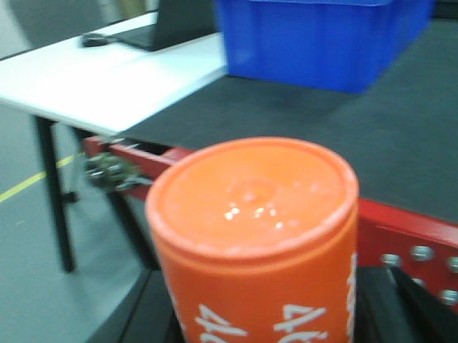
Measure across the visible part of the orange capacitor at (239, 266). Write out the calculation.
Actual size ≈ 4.1 cm
Endpoints: (161, 266), (355, 266)
Apparent size = 355 - 161 = 194 px
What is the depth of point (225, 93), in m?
0.84
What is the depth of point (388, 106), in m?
0.74
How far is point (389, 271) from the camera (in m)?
0.11
